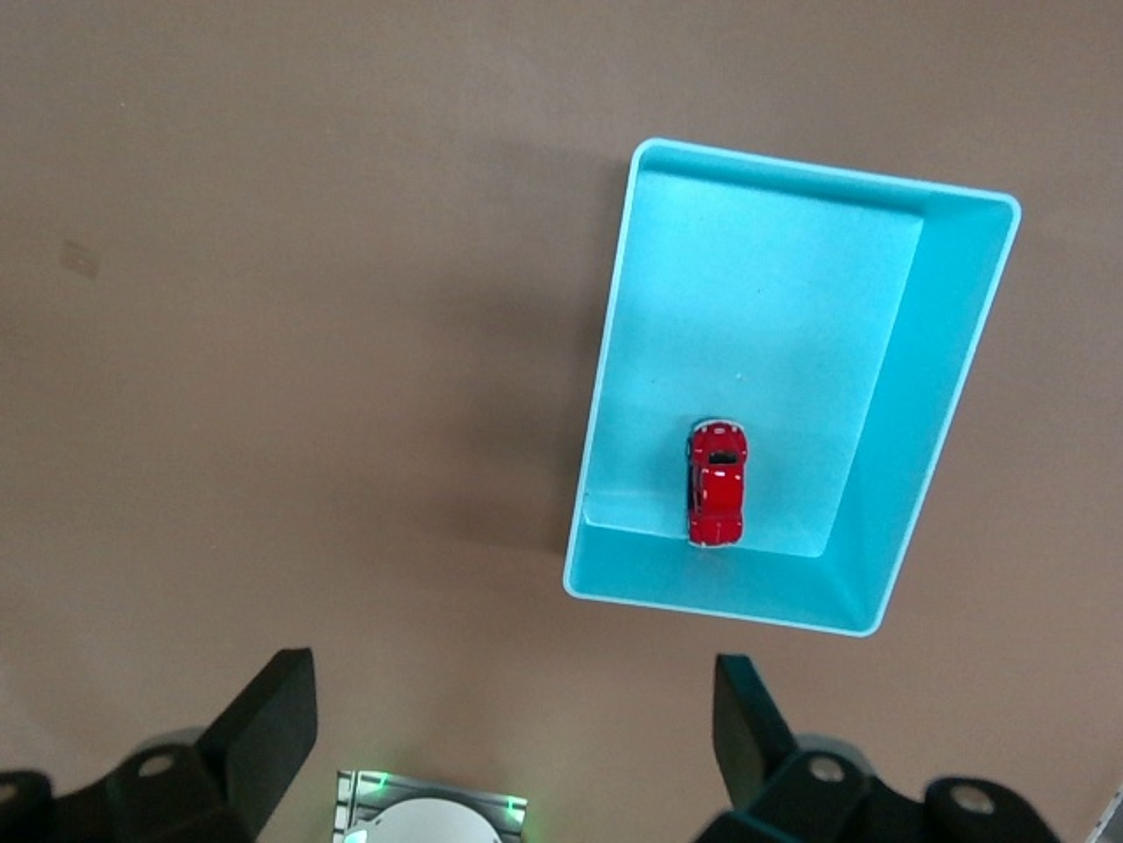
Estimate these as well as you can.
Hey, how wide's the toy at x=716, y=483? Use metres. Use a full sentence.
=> For the toy at x=716, y=483, the width is 0.043 metres.
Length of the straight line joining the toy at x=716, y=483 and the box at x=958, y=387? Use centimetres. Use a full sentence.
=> The toy at x=716, y=483 and the box at x=958, y=387 are 18.5 centimetres apart.
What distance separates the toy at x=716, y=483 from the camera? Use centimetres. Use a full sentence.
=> The toy at x=716, y=483 sits 54.0 centimetres from the camera.
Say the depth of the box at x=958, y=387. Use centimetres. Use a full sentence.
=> The range from the camera to the box at x=958, y=387 is 42.9 centimetres.
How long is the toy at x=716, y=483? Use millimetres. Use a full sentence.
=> Physically, the toy at x=716, y=483 is about 105 millimetres in length.
